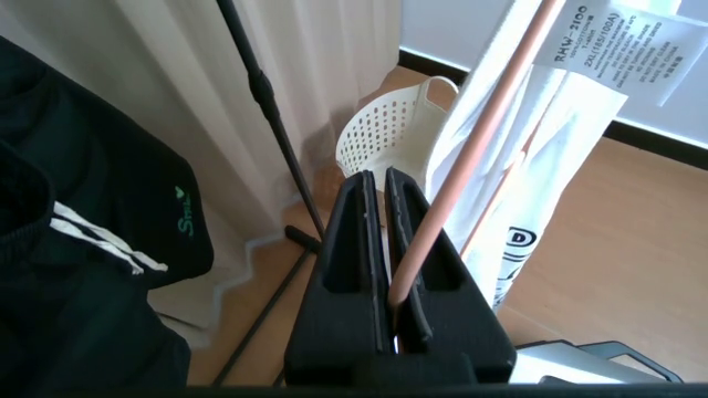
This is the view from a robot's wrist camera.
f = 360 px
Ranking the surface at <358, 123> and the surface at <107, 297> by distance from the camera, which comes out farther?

the surface at <358, 123>

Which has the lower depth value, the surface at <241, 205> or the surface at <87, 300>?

the surface at <87, 300>

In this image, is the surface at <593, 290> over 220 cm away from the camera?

no

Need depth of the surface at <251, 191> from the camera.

109.4 cm

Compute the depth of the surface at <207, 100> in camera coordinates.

80.2 cm

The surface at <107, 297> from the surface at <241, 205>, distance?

74.0 cm

